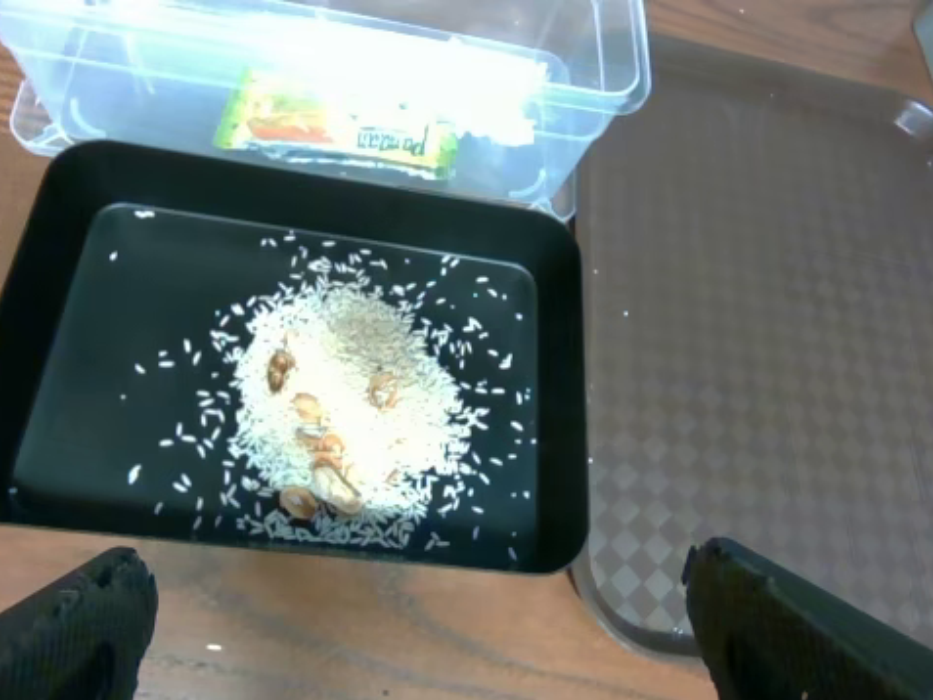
(1) Going 23 cm along the direction the fingers point: short of the black tray at [63, 419] still? True or false?
Solution: False
(2) How far is the black tray at [63, 419] laterally from where the fingertips are? Use cm.
Solution: Left: 16.4 cm
